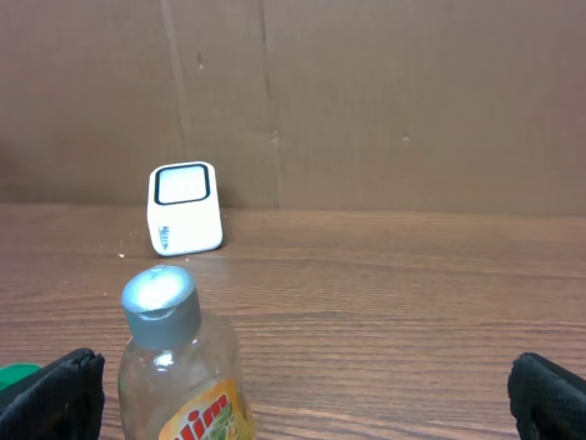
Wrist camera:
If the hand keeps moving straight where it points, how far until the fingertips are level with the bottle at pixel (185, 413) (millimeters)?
55 mm.
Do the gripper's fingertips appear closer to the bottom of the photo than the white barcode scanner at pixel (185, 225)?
Yes.
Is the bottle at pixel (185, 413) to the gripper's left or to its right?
Left.
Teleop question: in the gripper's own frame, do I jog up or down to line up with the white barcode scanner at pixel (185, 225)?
Down.
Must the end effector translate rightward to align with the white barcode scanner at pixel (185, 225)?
No.
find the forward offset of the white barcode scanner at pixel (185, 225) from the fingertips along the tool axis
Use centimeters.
39.1 cm.
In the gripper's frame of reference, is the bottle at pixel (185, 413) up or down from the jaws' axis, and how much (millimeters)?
80 mm down.
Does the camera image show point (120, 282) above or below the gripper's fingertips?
Above.
